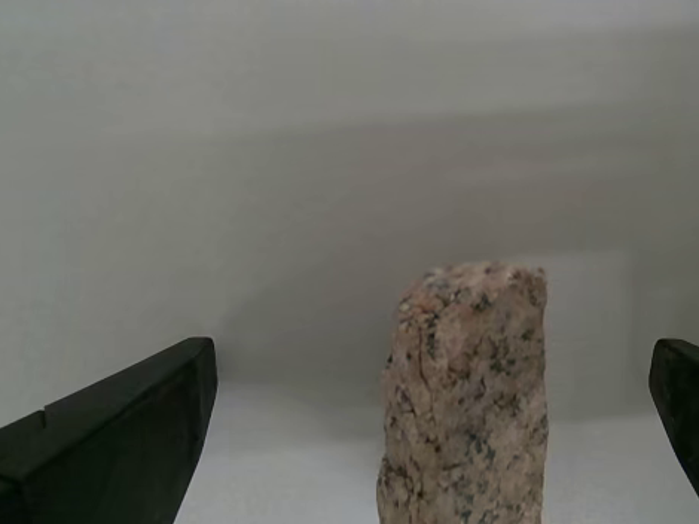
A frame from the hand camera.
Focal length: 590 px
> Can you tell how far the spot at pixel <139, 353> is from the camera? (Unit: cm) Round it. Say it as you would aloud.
Twelve centimetres
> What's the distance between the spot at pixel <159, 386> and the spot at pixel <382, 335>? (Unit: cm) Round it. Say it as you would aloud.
Four centimetres
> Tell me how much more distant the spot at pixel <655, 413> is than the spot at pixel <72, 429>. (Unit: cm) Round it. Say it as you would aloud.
Four centimetres
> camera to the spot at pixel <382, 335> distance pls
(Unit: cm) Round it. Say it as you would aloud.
Eleven centimetres
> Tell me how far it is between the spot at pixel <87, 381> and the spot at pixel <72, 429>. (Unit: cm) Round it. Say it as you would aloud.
Five centimetres
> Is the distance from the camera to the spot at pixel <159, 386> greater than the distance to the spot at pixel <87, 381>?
No
